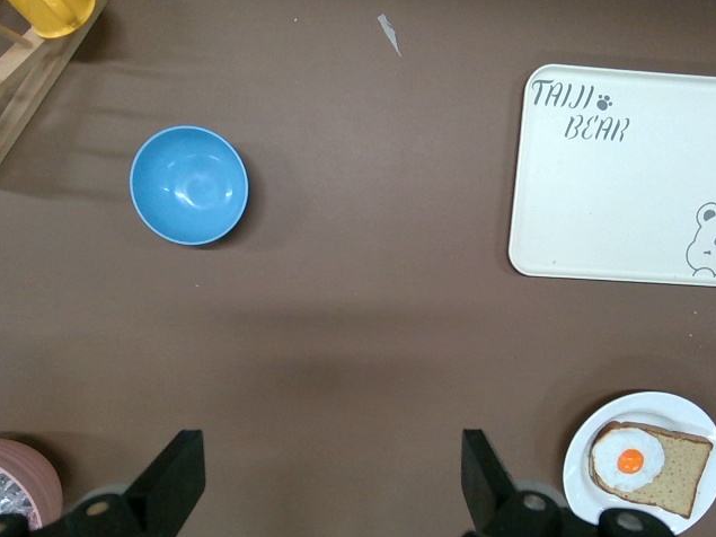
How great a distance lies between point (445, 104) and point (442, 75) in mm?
36

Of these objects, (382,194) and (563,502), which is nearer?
(382,194)

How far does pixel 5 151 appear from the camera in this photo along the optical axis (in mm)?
535

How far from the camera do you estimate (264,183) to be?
55.2cm

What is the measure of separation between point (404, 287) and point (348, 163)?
0.570 feet

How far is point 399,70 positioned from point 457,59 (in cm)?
7.3

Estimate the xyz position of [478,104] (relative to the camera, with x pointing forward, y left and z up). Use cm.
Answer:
(54.7, -15.2, 20.6)

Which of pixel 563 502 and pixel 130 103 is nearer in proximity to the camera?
pixel 130 103

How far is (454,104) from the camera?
54.7 cm

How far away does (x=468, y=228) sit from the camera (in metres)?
0.565

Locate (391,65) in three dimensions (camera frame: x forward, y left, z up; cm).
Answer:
(53.9, -4.2, 25.0)

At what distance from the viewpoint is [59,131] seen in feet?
1.765

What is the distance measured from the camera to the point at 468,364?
586 mm

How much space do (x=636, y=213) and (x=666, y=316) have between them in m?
0.149

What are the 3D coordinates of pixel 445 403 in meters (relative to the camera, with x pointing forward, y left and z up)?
(0.591, -0.120, -0.184)

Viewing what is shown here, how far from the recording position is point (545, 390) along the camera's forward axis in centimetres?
59.3

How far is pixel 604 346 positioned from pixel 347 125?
0.453 m

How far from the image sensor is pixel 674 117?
55.5cm

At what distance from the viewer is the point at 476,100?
21.52 inches

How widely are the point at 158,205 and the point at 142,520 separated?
1.560 ft
